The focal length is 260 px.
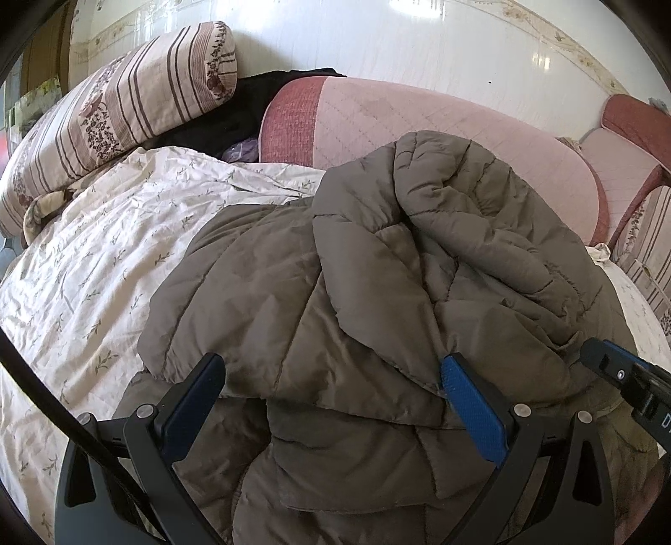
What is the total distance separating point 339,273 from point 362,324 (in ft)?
0.099

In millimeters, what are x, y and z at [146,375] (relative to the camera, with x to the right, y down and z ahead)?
(-125, 64, 130)

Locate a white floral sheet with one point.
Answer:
[84, 272]

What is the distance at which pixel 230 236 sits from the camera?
18.6 centimetres

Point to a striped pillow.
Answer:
(126, 105)

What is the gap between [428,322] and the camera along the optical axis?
4.70 inches

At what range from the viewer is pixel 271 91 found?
40.1 cm

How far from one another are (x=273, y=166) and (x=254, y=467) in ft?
1.251

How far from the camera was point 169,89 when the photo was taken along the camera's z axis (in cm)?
27.6

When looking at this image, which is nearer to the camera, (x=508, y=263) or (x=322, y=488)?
(x=322, y=488)

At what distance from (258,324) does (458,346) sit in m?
0.101

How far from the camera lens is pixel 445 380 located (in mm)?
101

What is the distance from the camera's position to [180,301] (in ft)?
0.468

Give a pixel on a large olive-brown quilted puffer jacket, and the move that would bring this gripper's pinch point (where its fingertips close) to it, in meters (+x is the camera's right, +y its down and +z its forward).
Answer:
(377, 293), offset (0.021, -0.029, -0.008)

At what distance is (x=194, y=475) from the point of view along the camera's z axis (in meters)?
0.089

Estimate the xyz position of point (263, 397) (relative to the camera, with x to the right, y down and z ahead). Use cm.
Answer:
(-3.3, 5.4, 10.8)

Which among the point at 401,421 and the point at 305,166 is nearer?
the point at 401,421

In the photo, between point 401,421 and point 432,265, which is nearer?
point 401,421

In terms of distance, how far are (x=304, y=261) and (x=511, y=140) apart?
1.467 ft

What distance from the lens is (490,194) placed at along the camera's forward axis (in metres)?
0.168
